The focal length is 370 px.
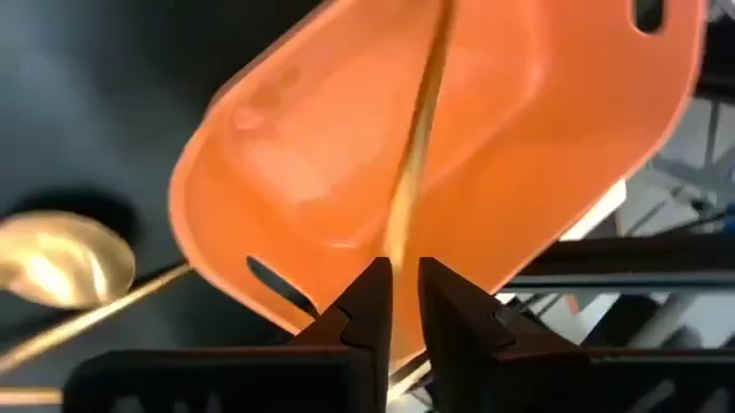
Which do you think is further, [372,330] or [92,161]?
[92,161]

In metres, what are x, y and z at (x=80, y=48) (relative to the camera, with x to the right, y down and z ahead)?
(-0.104, -0.058, 0.132)

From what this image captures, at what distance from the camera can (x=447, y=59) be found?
199 millimetres

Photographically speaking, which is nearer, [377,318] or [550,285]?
[377,318]

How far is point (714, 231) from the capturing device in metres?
0.160

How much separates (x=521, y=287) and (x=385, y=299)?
0.137 meters

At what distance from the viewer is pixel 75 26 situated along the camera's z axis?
5.07 inches

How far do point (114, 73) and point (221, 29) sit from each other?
0.044m

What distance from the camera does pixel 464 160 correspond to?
228 millimetres

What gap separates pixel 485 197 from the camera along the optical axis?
214 mm

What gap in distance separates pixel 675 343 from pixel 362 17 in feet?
1.709

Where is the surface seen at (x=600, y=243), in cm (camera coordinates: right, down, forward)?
(11.1, 1.6, 17.9)

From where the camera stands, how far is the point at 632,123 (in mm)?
192

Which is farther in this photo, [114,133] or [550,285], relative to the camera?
[550,285]

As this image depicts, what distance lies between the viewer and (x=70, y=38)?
0.130m

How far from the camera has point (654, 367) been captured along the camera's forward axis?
3.5 centimetres

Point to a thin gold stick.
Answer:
(416, 149)

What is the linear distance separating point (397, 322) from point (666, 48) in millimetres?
179
